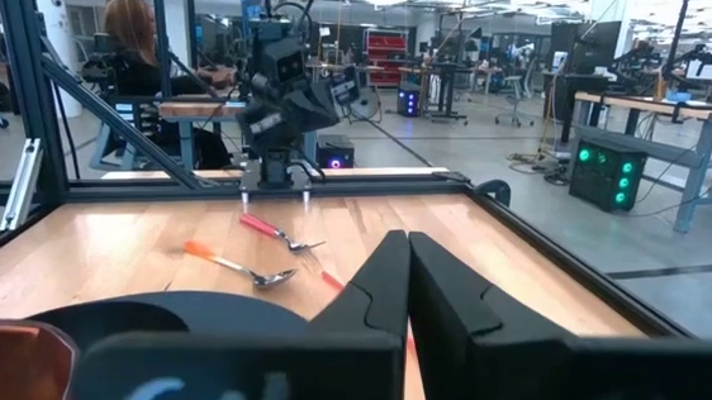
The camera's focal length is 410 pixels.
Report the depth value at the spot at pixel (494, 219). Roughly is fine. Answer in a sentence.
The distance between the lens and the spot at pixel (494, 219) is 27 inches.
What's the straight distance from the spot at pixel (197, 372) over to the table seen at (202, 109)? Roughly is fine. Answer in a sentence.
A string stretched from the spot at pixel (197, 372) to the table seen at (202, 109) would measure 80 inches.
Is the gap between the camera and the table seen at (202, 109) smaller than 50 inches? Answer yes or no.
no
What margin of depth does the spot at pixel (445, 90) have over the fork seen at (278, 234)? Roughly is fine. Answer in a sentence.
Depth-wise, the spot at pixel (445, 90) exceeds the fork seen at (278, 234) by 182 inches.
